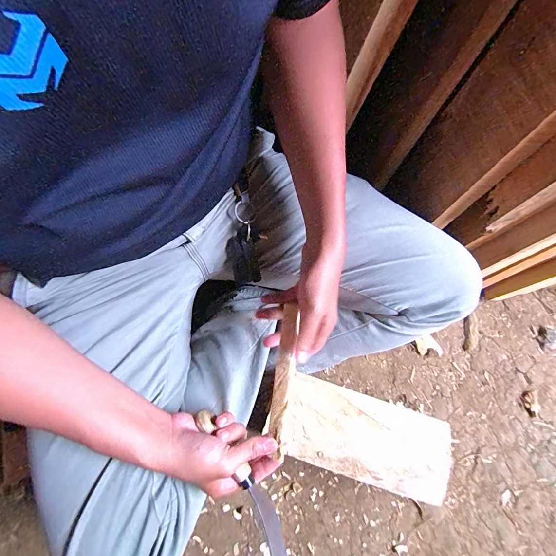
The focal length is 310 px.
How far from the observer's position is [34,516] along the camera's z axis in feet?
1.735

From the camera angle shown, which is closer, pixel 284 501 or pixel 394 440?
pixel 394 440

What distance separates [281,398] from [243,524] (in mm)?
333

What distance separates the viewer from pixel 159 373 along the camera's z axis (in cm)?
39.2

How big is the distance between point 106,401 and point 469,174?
493 millimetres

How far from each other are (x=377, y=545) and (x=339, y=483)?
4.26 inches

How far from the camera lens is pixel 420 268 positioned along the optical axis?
403mm

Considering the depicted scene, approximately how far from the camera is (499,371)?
2.040 ft

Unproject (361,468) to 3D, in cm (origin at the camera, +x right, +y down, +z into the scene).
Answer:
(12.1, 27.5, 45.4)

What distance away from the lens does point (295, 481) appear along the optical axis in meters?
0.559

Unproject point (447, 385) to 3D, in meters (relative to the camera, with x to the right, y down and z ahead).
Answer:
(0.334, 0.212, 0.618)

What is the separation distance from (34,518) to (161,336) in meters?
0.439

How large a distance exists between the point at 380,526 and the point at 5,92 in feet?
2.335

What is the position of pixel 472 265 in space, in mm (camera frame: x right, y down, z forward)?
(261, -17, 421)

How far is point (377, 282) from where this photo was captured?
41.7cm

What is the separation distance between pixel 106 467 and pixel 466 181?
535 millimetres

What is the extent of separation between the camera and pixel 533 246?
0.441 metres

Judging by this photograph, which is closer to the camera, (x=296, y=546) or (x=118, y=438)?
(x=118, y=438)

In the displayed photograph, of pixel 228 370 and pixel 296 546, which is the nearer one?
pixel 228 370

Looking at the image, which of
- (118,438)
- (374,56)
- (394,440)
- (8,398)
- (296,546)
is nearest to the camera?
(8,398)

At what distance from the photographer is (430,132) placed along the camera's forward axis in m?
0.448

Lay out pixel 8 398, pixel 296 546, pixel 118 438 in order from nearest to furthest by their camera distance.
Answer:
pixel 8 398 → pixel 118 438 → pixel 296 546

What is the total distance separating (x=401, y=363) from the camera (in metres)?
0.629
